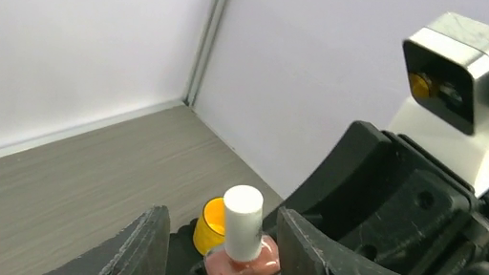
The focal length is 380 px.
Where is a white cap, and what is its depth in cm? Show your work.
Pixel: (244, 200)
Endpoints: (224, 223), (261, 223)
Apparent size = 261 − 224 = 37 px
Real size ≈ 1.5 cm
Distance from the camera = focal length × real size / apparent size = 380 × 1.5 / 37 = 15.4 cm
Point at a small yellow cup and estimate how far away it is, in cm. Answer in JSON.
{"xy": [207, 237], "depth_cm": 65.6}
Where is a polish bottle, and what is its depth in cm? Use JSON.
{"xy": [245, 260], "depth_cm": 16.4}
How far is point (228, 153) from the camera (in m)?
0.929
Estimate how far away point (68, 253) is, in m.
0.619
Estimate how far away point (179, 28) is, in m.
0.857
